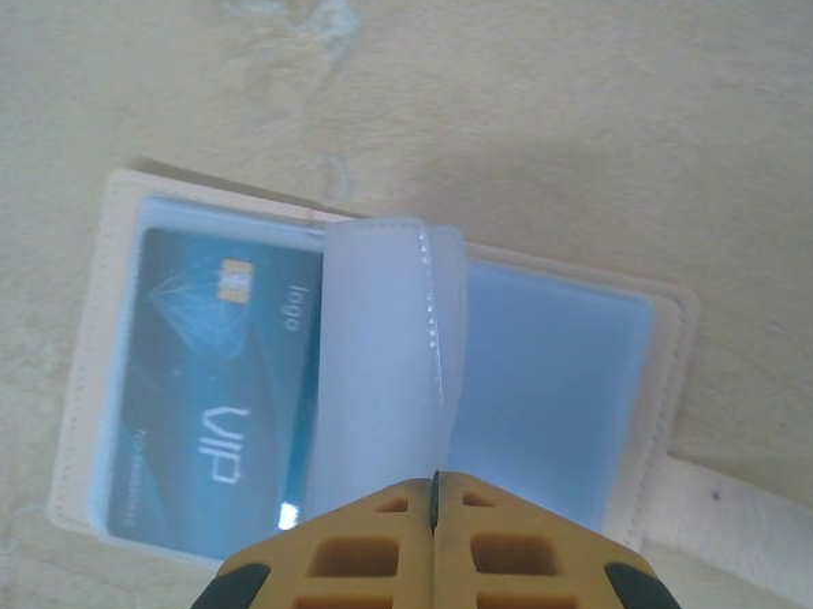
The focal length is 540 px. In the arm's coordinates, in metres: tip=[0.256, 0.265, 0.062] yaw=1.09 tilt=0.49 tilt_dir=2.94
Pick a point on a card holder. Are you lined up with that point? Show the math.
Card holder: at (560, 380)
Where the gripper would land: (464, 441)
Offset right in the image ≈ 0.024 m
Offset up in the image ≈ 0.017 m
Image right, in the arm's axes = (cos(yaw), sin(yaw)) = (cos(1.09), sin(1.09)) = (0.462, 0.887)
Image up, in the arm's axes = (-sin(yaw), cos(yaw)) = (-0.887, 0.462)
Move = offset right × image right + offset up × image up = 0.024 × (0.462, 0.887) + 0.017 × (-0.887, 0.462) = (-0.004, 0.029) m
Target = tip + move = (0.256, 0.265) + (-0.004, 0.029) = (0.252, 0.294) m
Distance to move = √((-0.004)² + 0.029²) = 0.029 m
Lined up (within 0.02 m)? 0.029 ≥ 0.02, so no
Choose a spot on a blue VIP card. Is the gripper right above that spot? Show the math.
Blue VIP card: at (207, 380)
Where the gripper would land: (464, 441)
Offset right in the image ≈ -0.072 m
Offset up in the image ≈ 0.014 m
Image right, in the arm's axes = (cos(yaw), sin(yaw)) = (cos(1.09), sin(1.09)) = (0.462, 0.887)
Image up, in the arm's axes = (-sin(yaw), cos(yaw)) = (-0.887, 0.462)
Move = offset right × image right + offset up × image up = -0.072 × (0.462, 0.887) + 0.014 × (-0.887, 0.462) = (-0.046, -0.057) m
Target = tip + move = (0.256, 0.265) + (-0.046, -0.057) = (0.210, 0.208) m
Distance to move = √((-0.046)² + (-0.057)²) = 0.073 m
Lined up (within 0.02 m)? 0.073 ≥ 0.02, so no
